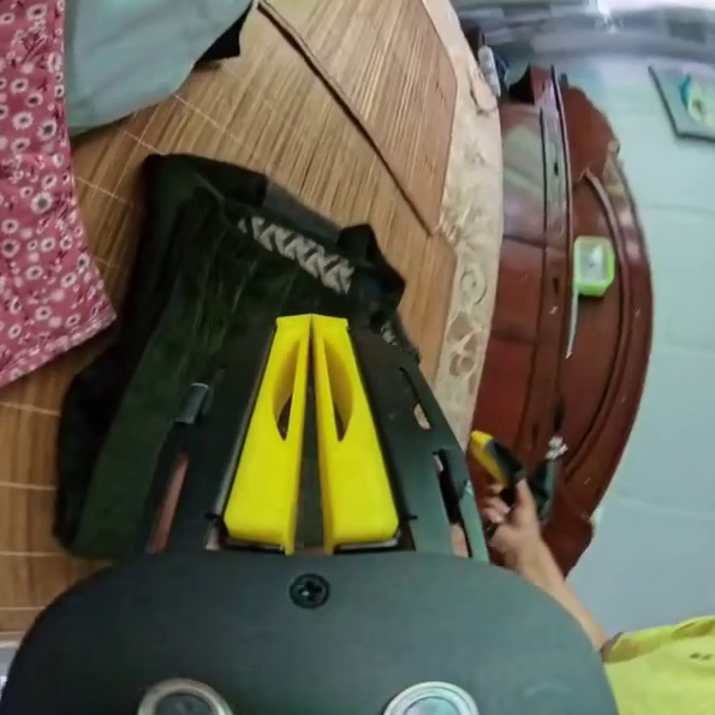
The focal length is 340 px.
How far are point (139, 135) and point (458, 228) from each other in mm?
754

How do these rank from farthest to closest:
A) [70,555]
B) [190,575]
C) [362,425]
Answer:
[70,555] > [362,425] > [190,575]

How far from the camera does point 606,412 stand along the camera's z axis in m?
0.894

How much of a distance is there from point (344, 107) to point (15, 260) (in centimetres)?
40.6

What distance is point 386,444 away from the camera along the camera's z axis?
8.1cm

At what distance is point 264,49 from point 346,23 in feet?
0.644

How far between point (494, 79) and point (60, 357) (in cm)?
148.3

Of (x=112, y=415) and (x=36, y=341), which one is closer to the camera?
(x=36, y=341)

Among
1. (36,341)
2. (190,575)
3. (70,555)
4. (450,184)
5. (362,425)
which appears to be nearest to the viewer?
(190,575)

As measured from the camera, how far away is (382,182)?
1.547 feet

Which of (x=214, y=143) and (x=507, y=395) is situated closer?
(x=214, y=143)

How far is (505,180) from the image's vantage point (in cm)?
97.3

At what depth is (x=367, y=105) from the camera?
0.397 m

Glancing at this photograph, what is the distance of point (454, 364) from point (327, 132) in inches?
24.77

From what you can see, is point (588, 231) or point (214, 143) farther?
point (588, 231)

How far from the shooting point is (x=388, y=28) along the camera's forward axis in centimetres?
42.1

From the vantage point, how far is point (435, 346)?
30.42 inches

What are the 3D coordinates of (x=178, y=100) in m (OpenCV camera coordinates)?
(-0.141, -0.209, 0.199)

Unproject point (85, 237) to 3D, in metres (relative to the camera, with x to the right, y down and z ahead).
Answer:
(-0.169, -0.073, 0.158)

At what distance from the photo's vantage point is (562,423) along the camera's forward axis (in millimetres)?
921

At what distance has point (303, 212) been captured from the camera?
0.324m

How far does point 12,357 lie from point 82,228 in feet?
0.301

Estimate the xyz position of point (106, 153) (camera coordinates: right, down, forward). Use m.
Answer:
(-0.175, -0.144, 0.168)
